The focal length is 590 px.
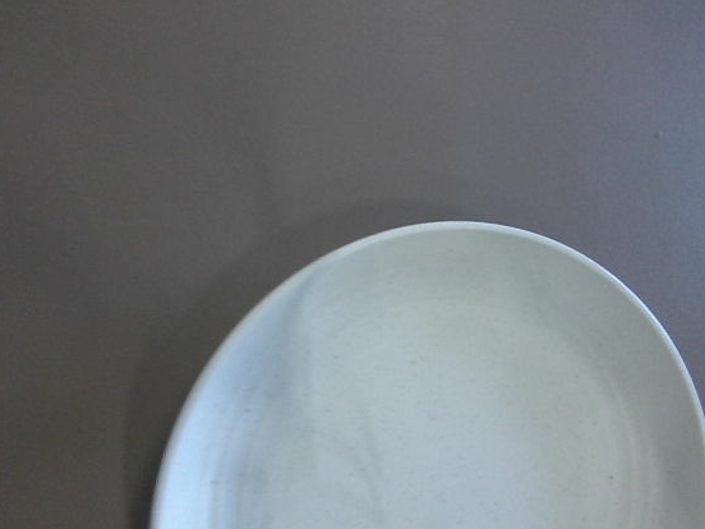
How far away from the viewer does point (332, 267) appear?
0.201 meters

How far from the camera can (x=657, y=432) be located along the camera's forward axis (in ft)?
0.736

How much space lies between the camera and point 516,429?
21.8 cm

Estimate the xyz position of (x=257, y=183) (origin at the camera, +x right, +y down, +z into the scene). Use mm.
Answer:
(-34, -29, 215)

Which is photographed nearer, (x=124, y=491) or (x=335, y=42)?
(x=124, y=491)

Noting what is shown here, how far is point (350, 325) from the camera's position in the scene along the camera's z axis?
0.686 feet

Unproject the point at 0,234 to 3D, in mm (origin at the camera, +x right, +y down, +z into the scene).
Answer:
(-114, -10, 198)

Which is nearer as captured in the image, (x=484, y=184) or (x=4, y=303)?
(x=4, y=303)

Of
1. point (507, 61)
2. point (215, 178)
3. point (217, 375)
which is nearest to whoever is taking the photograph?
point (217, 375)

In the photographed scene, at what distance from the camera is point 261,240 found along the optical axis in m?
0.213

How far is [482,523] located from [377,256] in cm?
10.5

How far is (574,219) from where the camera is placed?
0.238 m

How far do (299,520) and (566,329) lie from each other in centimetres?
12.0

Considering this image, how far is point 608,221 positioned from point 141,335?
0.185 metres

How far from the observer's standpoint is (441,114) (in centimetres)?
23.0

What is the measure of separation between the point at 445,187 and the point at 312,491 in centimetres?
12.1

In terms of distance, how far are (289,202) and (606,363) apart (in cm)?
13.5

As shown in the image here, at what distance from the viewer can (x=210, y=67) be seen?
215mm

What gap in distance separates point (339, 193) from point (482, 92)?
0.071 meters

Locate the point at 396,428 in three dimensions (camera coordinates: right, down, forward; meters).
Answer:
(0.016, 0.058, 0.207)

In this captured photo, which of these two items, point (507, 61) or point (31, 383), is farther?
point (507, 61)

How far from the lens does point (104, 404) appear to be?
0.652 feet

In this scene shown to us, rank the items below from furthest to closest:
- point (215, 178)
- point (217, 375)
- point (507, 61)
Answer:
1. point (507, 61)
2. point (215, 178)
3. point (217, 375)
